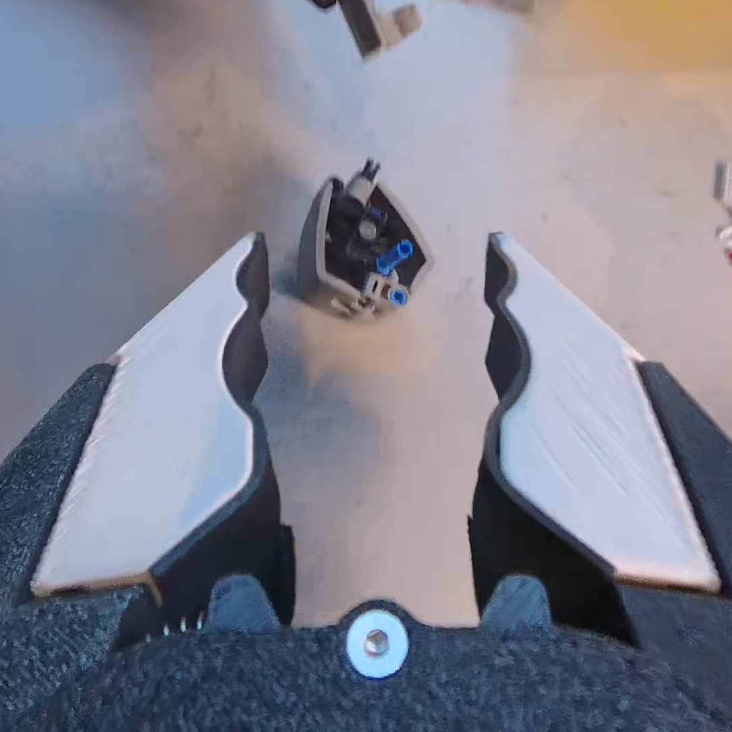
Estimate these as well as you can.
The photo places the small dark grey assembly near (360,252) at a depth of 16.7 cm.
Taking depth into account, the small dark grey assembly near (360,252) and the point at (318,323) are 3.5 cm apart.
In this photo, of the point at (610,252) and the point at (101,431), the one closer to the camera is the point at (101,431).
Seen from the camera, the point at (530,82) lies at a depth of 24.4 cm.
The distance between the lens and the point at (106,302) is 18.2 cm.
